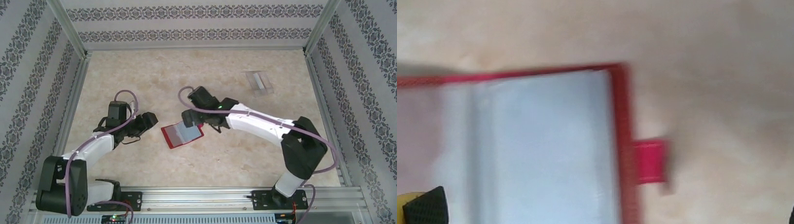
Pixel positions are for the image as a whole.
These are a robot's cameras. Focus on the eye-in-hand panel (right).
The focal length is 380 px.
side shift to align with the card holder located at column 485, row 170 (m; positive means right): -0.07
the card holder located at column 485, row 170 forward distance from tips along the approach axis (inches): 3
